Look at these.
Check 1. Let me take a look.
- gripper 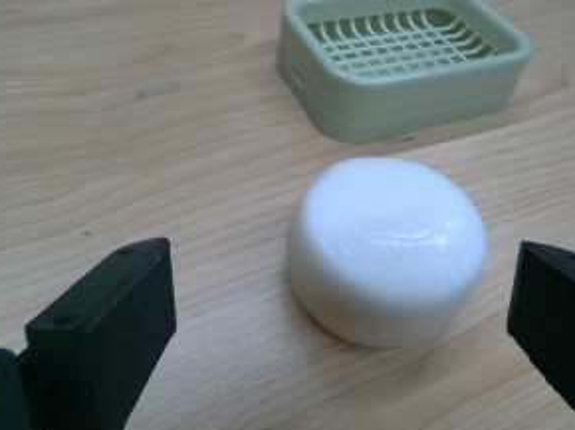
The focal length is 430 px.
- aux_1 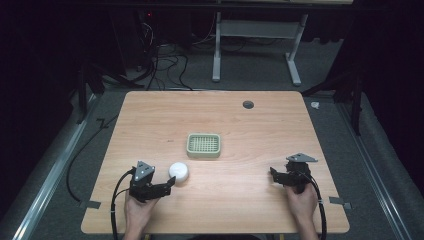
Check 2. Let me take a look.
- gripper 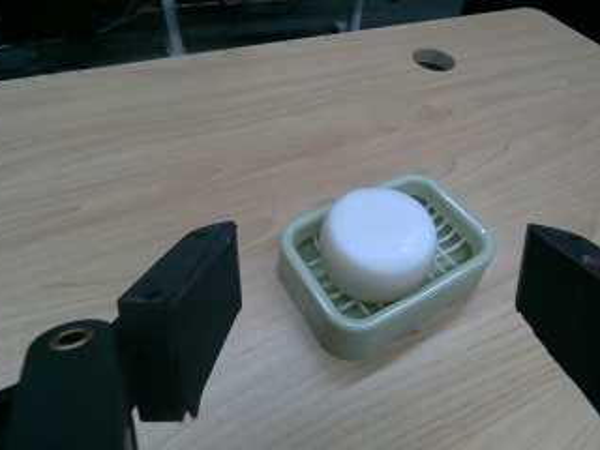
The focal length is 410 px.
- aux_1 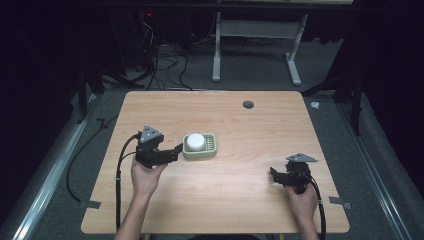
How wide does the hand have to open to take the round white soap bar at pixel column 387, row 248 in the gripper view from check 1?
approx. 2.4 in
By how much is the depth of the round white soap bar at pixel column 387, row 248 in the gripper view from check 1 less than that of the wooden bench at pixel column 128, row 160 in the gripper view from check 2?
7.0 in
